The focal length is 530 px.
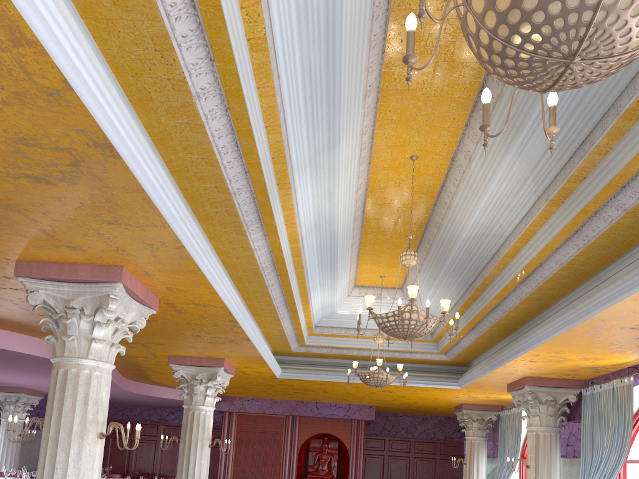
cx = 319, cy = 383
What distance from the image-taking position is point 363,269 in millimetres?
9567

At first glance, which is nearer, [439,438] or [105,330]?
[105,330]

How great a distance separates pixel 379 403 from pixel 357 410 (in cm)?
100

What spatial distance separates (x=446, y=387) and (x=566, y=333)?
5.20 meters

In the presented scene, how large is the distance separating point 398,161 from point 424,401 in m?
9.11

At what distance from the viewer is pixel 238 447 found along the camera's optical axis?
16.7 metres

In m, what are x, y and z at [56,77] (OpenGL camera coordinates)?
(-1.22, 1.43, -2.49)

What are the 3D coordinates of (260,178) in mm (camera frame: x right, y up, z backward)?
(-505, 1751, -4576)

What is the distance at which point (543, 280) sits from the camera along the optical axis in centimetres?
630

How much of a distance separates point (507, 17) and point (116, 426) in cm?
473

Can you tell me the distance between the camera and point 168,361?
9.80 m

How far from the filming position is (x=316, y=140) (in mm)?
4885

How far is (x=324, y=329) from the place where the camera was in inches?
438

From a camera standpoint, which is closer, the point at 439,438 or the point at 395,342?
the point at 395,342

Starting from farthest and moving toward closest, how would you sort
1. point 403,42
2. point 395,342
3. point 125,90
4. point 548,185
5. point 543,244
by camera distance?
point 395,342 → point 543,244 → point 548,185 → point 403,42 → point 125,90

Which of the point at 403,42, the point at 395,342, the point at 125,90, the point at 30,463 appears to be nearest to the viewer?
the point at 125,90

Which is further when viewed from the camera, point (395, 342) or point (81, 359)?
point (395, 342)

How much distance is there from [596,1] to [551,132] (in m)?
0.69

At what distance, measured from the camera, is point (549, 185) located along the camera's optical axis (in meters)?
5.05

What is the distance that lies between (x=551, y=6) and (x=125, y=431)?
1894 cm

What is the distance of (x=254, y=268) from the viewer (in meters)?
6.52

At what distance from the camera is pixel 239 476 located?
54.3 feet

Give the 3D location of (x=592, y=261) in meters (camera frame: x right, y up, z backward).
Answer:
(2.88, 1.28, -5.64)
